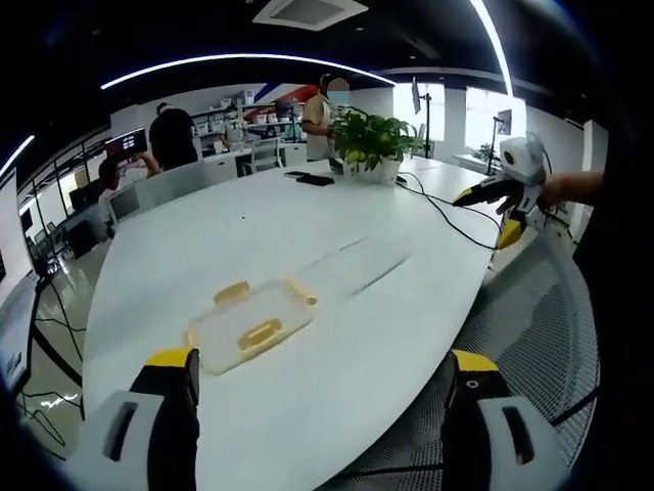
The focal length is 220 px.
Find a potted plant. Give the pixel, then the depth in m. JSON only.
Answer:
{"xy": [370, 136], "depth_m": 0.748}

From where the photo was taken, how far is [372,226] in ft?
1.720

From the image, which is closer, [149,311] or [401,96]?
[149,311]

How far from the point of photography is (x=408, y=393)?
7.45 inches

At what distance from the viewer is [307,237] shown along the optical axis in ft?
1.575

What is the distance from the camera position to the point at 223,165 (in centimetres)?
265.8

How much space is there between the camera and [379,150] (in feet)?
2.539

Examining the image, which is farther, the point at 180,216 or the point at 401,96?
the point at 401,96

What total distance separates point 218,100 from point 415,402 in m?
6.629

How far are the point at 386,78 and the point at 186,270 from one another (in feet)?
22.508

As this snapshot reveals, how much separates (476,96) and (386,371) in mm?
6092

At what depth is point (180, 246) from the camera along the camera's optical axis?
1.542 ft

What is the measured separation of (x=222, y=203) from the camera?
0.728 metres

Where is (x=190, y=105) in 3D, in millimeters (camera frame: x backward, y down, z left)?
(-3907, -3901, 3557)

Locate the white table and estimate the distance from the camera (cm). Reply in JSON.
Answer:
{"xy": [307, 246], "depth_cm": 45.0}

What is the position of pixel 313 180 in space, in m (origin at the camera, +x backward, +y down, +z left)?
(-0.883, -0.307, 0.049)

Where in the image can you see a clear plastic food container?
[251, 324]

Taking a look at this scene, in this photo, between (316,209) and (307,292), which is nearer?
(307,292)

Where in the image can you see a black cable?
(447, 218)

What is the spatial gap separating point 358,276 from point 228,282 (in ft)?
0.746

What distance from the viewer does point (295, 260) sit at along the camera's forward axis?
1.342ft
